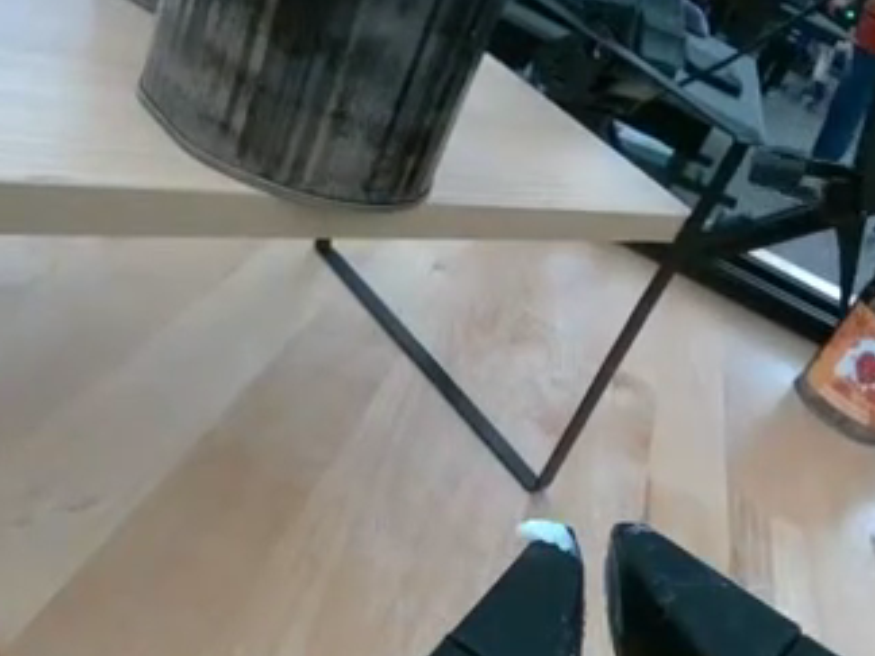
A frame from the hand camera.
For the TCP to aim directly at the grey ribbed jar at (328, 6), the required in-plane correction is 4.8 cm to the left and 7.1 cm up.
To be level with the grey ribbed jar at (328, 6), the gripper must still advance 10.3 cm.
